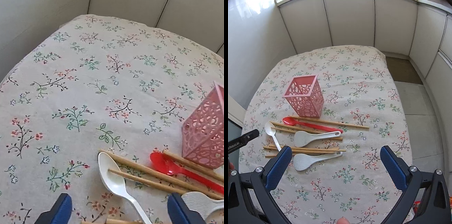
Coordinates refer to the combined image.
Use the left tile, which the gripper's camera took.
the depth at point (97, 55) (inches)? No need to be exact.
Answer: 13 in
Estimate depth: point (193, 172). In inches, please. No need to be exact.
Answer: 9 in
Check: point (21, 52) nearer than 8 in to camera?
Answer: no
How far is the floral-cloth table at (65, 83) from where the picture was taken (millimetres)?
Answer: 270 mm
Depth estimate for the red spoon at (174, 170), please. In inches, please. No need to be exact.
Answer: 8 in
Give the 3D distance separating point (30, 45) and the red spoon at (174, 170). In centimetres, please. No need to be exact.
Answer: 54 cm
